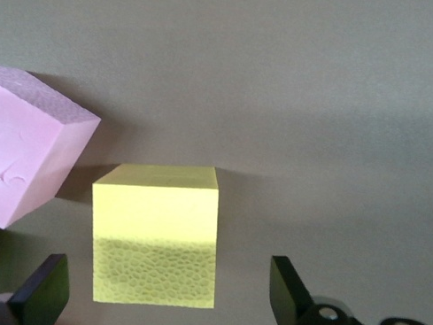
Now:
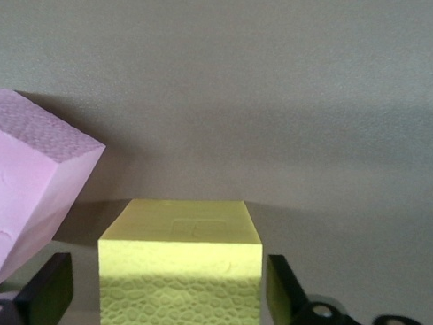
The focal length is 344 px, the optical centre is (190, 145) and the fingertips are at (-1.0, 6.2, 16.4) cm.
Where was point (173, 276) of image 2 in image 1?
[150, 215]
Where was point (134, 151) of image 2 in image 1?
[124, 124]
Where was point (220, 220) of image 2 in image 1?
[191, 176]
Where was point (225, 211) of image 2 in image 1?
[196, 172]
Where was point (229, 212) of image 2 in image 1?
[200, 173]
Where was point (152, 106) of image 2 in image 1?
[140, 87]
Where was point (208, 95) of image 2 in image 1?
[187, 78]
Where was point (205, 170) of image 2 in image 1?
[183, 141]
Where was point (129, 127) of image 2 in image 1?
[121, 103]
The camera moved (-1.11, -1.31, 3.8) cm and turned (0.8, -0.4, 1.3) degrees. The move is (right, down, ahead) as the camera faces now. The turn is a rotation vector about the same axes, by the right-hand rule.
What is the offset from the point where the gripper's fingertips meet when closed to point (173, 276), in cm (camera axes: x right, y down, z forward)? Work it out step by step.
Same point in image 1: (150, 215)
Lens distortion: small
With the camera's turn undone = (150, 215) rotated by (-0.8, 0.4, -1.3) degrees = (154, 221)
Shift in y = 221 − 276 = -55 px
Pixels from centre = 221 − 145 = 76 px
Depth = (focal length × move down − pixels from centre × move ahead) ÷ shift = (344 × (-1.31) − 76 × 3.8) ÷ (-55) = (-450.64 − 288.8) ÷ (-55) = -739.44 ÷ (-55) = 13.4 cm
Right of the camera = (x − centre x) × depth ÷ focal length = (173 − 190) × 13.4 ÷ 344 = -0.7 cm
Down from the camera = (y − centre y) × depth ÷ focal length = (276 − 145) × 13.4 ÷ 344 = 5.1 cm
Offset = (right, down, depth) − fingertips = (-0.7, 5.1, 13.4) − (-1.0, 6.2, 16.4) = (0.3, -1.1, -3.0) cm
Between the fingers? maybe
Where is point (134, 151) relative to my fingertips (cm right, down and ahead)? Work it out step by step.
Same point in image 1: (124, 124)
Lens distortion: small
With the camera's turn undone = (124, 124) rotated by (-0.8, 0.4, -1.3) degrees = (126, 130)
Shift in y = 130 − 151 = -21 px
Pixels from centre = 130 − 145 = -15 px
Depth = (focal length × move down − pixels from centre × move ahead) ÷ shift = (344 × (-1.31) − (-15) × 3.8) ÷ (-21) = (-450.64 − (-57)) ÷ (-21) = -393.64 ÷ (-21) = 18.7 cm
Right of the camera = (x − centre x) × depth ÷ focal length = (134 − 190) × 18.7 ÷ 344 = -3.0 cm
Down from the camera = (y − centre y) × depth ÷ focal length = (151 − 145) × 18.7 ÷ 344 = 0.3 cm
Offset = (right, down, depth) − fingertips = (-3.0, 0.3, 18.7) − (-1.0, 6.2, 16.4) = (-2.0, -5.9, 2.3) cm
Between the fingers? no
